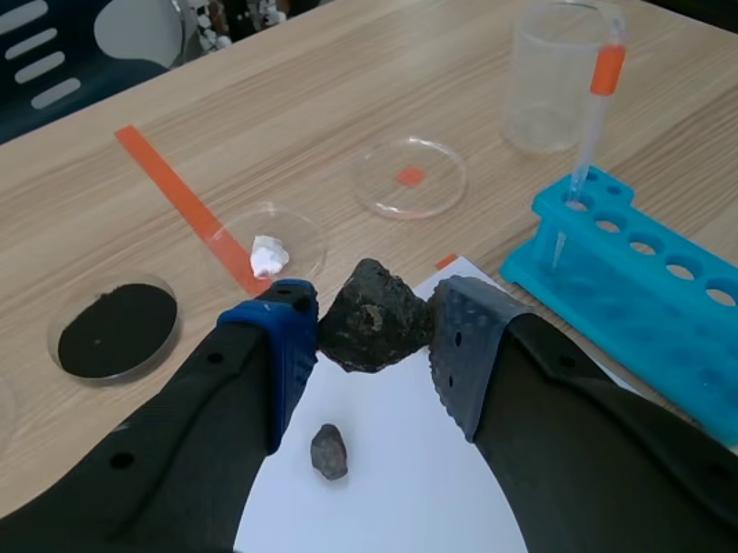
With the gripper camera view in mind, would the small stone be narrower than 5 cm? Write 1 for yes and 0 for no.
1
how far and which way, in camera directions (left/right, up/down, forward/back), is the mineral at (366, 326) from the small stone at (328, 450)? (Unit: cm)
right: 0.9, then up: 7.1, then back: 14.9
